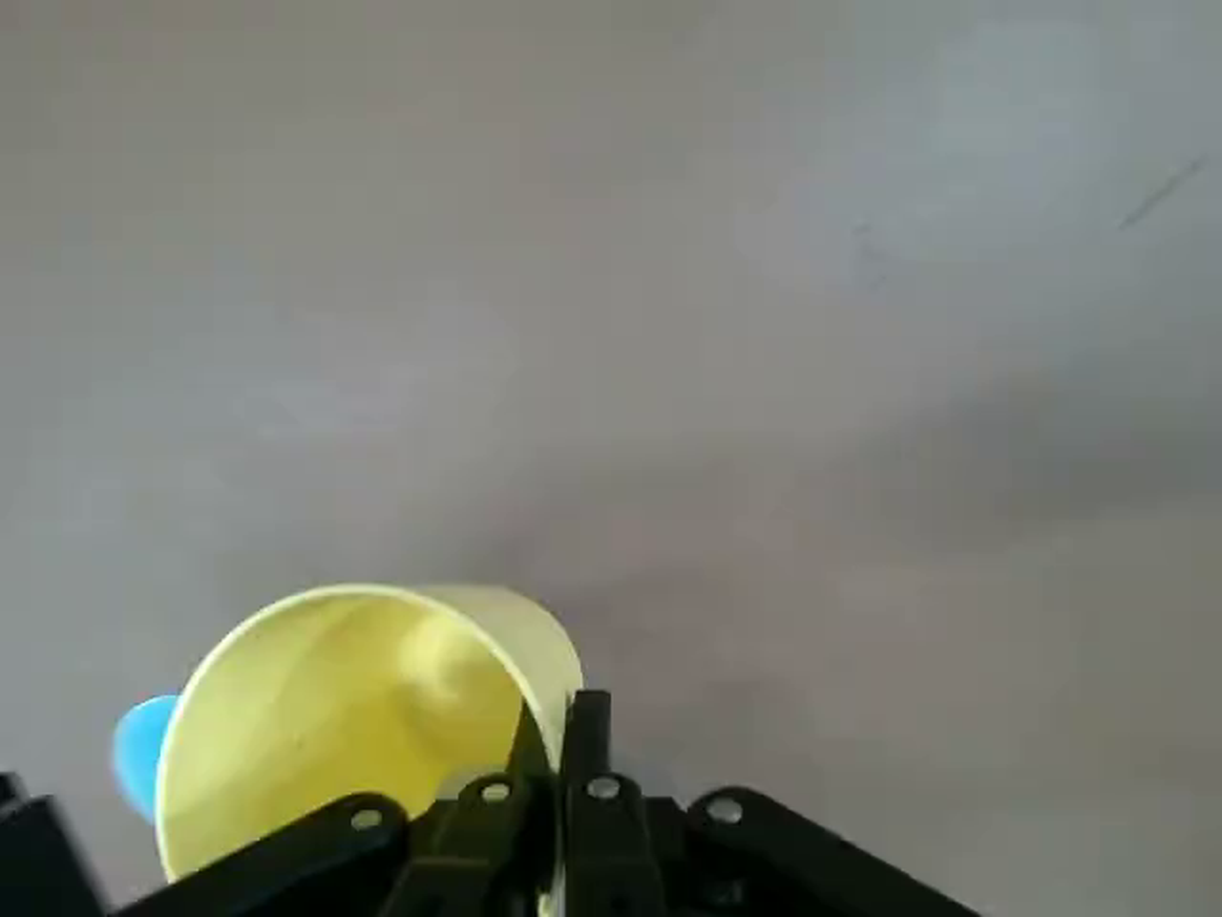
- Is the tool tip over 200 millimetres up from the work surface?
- yes
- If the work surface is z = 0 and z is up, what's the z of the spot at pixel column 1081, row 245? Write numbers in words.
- zero millimetres
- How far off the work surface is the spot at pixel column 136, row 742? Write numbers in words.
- twenty-four millimetres
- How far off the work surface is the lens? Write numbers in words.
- three hundred ninety millimetres
